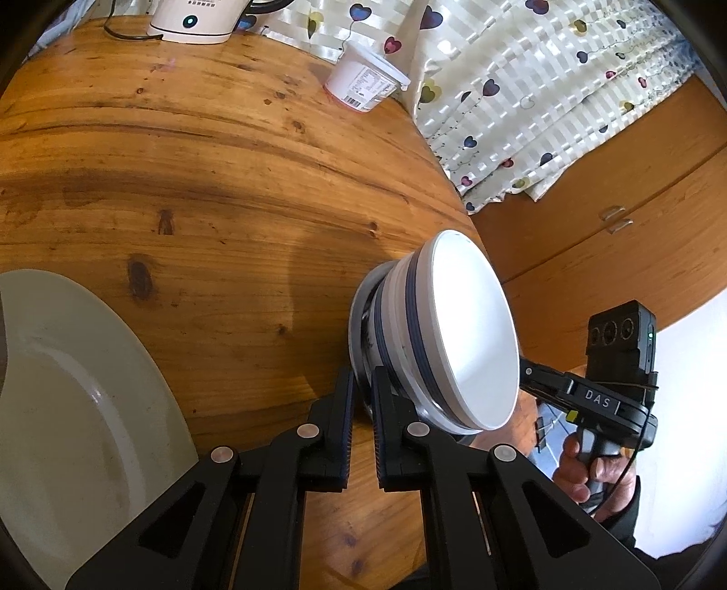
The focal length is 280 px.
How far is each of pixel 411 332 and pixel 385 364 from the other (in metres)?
0.019

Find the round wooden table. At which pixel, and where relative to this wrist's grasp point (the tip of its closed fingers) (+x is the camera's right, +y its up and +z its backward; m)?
(227, 173), offset (-0.096, 0.129, -0.038)

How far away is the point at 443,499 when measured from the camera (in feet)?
0.165

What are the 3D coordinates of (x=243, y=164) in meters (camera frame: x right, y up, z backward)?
(-0.090, 0.108, -0.181)

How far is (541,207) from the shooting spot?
0.834 metres

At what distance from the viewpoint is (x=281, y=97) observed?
25.0 centimetres

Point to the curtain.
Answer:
(523,91)

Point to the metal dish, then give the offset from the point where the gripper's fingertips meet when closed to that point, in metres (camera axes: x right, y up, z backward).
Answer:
(359, 327), offset (-0.001, 0.024, -0.004)

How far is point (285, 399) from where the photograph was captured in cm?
13.9

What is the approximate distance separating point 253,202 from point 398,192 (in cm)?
19.0

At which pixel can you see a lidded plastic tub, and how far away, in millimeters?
(364, 84), 305 millimeters

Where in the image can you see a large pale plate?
(77, 409)

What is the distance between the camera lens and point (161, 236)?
12.4 cm

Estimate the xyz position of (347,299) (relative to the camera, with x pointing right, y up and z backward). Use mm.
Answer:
(-9, 4, -195)

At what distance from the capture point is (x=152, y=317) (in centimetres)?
10.9

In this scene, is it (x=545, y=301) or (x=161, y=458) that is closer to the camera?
(x=161, y=458)

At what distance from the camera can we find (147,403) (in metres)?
0.073

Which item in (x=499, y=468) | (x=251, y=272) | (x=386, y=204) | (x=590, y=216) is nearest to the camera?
(x=499, y=468)

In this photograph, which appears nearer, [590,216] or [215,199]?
[215,199]

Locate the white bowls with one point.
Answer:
(468, 336)

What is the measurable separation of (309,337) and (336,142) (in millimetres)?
230

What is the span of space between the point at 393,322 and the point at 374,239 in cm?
13.7

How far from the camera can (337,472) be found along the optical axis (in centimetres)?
6.5
